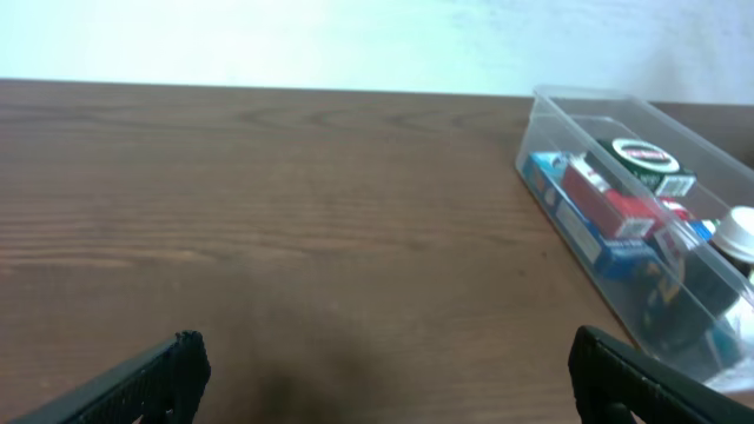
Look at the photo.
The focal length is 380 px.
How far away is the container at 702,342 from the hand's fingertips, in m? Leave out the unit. 0.261
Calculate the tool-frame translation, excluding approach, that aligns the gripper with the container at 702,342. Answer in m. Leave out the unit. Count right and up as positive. 0.208, -0.110
